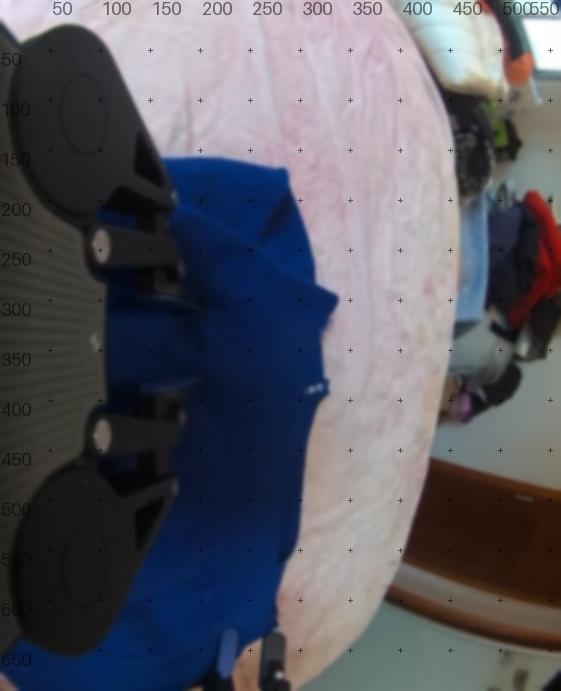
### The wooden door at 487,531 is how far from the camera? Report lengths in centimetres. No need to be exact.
157 cm

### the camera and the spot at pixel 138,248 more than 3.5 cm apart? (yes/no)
yes

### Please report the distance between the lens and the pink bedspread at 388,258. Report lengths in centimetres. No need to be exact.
30 cm

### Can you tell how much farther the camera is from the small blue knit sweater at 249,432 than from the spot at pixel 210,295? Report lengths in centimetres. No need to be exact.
3 cm

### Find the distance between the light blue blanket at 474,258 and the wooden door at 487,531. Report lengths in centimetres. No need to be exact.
203 cm

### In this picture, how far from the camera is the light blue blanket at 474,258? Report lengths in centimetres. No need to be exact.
66 cm

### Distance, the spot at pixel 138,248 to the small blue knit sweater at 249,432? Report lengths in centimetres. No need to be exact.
13 cm

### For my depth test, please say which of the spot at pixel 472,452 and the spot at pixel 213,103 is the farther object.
the spot at pixel 472,452

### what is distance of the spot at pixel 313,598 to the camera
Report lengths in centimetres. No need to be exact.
31 cm

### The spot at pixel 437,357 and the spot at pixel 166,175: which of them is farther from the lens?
the spot at pixel 437,357

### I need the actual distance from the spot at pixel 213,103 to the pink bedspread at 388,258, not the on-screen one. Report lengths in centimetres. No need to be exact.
22 cm

